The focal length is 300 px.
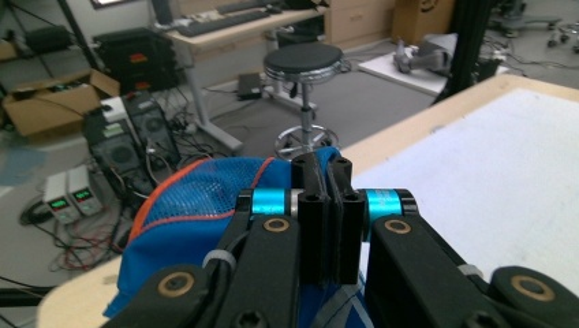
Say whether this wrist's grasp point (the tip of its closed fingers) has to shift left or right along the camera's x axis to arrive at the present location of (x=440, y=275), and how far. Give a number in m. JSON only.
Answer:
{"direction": "right", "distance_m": 0.019}

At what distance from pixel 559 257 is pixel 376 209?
0.353m

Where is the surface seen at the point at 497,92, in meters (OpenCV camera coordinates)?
(0.459, -0.158, 0.648)

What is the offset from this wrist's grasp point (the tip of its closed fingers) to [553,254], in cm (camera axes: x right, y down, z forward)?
(27.2, 8.9, 20.1)

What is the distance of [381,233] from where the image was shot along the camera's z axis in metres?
0.069

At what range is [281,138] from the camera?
1510 millimetres

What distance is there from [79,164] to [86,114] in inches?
19.14

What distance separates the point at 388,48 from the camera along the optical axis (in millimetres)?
2876

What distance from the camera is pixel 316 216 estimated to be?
83 mm

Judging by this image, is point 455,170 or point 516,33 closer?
point 455,170

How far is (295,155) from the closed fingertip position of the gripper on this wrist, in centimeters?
133.8

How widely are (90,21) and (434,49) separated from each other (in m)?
2.605

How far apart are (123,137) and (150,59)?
1.373 meters

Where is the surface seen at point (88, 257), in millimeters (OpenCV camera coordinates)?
(-804, 373, 1173)

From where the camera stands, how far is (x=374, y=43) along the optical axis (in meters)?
3.035

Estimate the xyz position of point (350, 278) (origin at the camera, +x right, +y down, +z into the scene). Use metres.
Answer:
(0.018, 0.034, 0.089)

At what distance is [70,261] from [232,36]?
1.121 metres

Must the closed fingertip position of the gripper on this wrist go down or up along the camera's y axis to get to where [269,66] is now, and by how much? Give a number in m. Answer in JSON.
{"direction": "up", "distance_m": 0.377}

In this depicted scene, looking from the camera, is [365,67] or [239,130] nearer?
[239,130]

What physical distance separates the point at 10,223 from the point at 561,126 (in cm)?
198.0

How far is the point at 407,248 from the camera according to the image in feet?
0.208

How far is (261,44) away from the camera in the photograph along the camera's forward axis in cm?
187.7

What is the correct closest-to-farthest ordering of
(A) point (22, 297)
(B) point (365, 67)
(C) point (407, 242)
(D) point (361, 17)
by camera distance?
(C) point (407, 242) → (A) point (22, 297) → (B) point (365, 67) → (D) point (361, 17)

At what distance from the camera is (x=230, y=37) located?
1.239m

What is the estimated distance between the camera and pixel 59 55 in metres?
2.234

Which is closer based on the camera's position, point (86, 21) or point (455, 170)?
point (455, 170)

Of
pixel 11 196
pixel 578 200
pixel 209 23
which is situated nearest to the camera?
pixel 578 200
